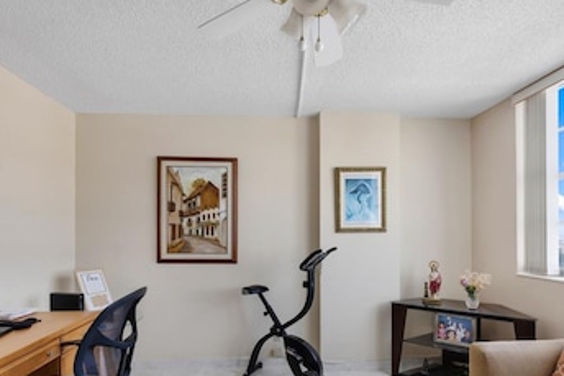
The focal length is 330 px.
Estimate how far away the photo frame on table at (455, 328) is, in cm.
288.1
